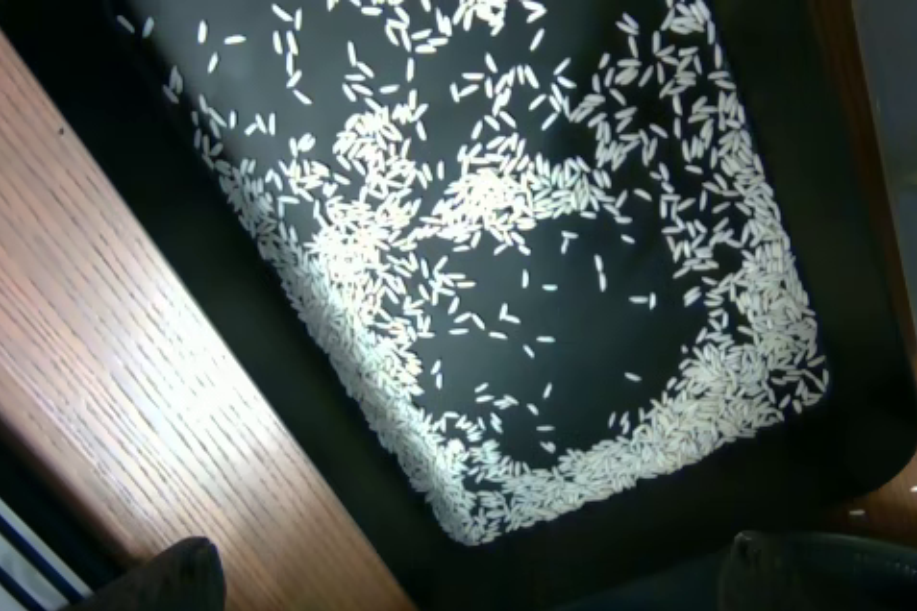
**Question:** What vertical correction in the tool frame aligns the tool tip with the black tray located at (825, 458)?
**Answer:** down 6.4 centimeters

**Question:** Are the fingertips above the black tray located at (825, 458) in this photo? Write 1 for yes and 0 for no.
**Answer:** 0

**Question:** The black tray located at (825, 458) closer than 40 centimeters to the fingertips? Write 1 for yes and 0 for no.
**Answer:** 1

